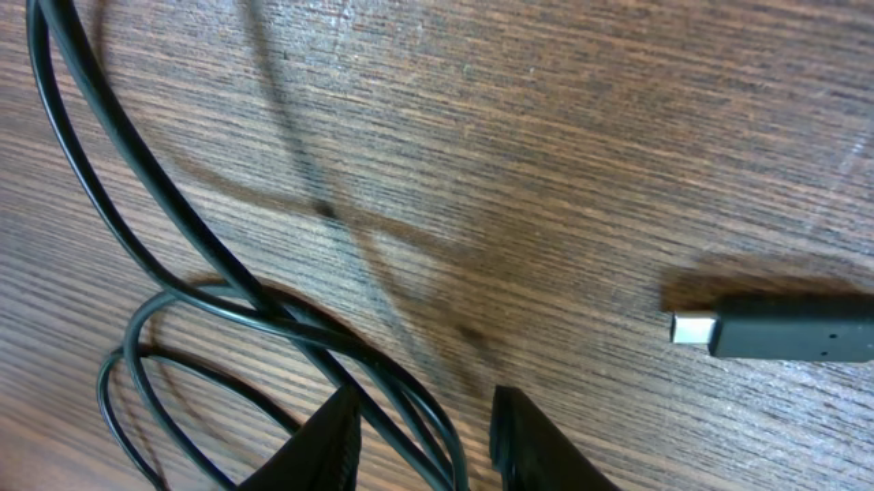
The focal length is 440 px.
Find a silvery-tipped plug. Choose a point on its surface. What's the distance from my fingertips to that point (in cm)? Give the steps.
Where the fingertips would meet: pixel (431, 407), depth ≈ 9.5 cm
Silvery-tipped plug: pixel (779, 329), depth ≈ 7.3 cm
Ahead = object depth - fingertip depth = 7.3 - 9.5 = -2.2 cm
Right of the fingertips ≈ 5.8 cm
Down from the fingertips ≈ -2.1 cm
Distance = √(ahead² + right² + down²) = √((-2.2)² + 5.8² + (-2.1)²) = 6.5 cm
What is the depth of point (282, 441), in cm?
14.9
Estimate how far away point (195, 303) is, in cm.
10.6
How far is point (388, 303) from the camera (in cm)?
10.6
